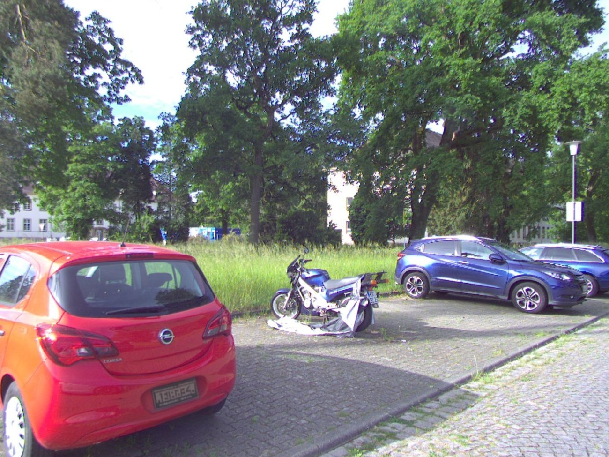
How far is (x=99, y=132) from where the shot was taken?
46.3 m

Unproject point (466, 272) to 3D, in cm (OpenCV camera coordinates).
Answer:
(379, 99, 1148)

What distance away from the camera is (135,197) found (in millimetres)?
47947

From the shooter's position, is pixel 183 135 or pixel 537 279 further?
pixel 183 135

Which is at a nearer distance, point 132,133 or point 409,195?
point 409,195

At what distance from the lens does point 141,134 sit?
5264 cm

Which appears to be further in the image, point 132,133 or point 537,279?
point 132,133

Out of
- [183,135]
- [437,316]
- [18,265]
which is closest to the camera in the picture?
[18,265]

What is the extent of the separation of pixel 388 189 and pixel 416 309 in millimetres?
23817

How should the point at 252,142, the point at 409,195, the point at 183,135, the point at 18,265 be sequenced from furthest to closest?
1. the point at 409,195
2. the point at 183,135
3. the point at 252,142
4. the point at 18,265

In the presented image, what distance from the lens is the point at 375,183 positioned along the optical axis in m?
34.9

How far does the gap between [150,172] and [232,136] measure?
101ft

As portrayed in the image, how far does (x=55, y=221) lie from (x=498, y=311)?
47.6 metres

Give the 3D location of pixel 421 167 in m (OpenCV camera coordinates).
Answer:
(8.86, -4.50, 37.08)

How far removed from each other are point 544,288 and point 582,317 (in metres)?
0.86

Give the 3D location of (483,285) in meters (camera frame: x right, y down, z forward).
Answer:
(4.08, 1.26, 11.23)

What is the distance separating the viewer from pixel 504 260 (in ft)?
36.3

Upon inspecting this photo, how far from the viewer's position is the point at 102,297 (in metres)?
4.12

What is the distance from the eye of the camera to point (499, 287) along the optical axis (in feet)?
36.1

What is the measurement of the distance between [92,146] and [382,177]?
99.9 feet

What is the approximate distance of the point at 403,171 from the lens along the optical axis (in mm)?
31943

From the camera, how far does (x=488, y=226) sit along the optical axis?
49.0 m

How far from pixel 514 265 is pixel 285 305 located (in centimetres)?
555
